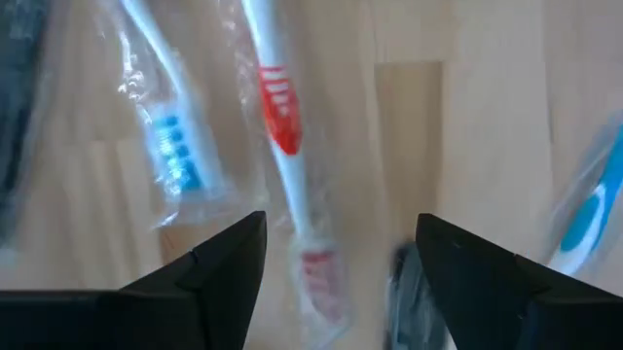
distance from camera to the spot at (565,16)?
It's 16.4 cm away.

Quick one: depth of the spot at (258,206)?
Looks like 13.6 cm.

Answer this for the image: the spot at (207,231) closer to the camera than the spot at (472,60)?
yes

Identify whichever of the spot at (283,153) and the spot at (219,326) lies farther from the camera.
The spot at (283,153), I'd say.

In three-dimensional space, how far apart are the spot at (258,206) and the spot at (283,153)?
Straight line: 2.6 cm.

